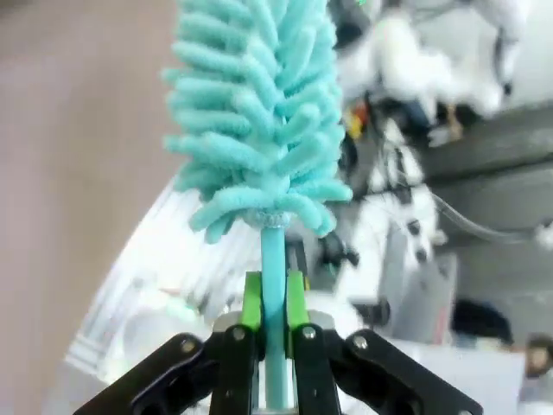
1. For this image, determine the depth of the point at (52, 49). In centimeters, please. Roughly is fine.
34 centimeters
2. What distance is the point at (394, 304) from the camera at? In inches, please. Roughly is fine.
39 inches
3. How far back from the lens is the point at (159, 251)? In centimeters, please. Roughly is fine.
60 centimeters
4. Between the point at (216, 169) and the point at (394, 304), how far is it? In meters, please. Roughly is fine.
1.03 meters
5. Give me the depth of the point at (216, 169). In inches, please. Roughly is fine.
5 inches
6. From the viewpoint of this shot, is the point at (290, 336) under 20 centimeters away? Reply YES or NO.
YES
